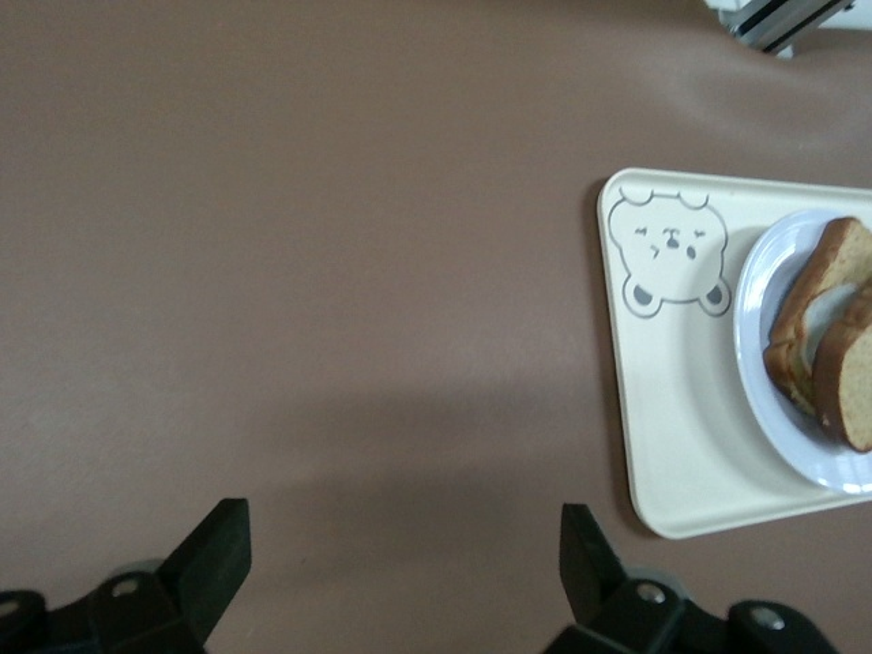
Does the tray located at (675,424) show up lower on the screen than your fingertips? No.
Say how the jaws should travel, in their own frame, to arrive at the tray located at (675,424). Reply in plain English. The TCP reaches the tray located at (675,424) after a tool-frame translation of 7.2 inches to the right, 1.0 inches down and 8.6 inches forward.
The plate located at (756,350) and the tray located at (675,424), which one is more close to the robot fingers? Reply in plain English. Go with the tray.
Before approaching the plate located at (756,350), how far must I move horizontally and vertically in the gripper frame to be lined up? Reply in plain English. Shift 10.1 inches to the right and 1.0 inches up.
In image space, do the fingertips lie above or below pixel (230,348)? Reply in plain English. The fingertips appear below pixel (230,348) in the picture.
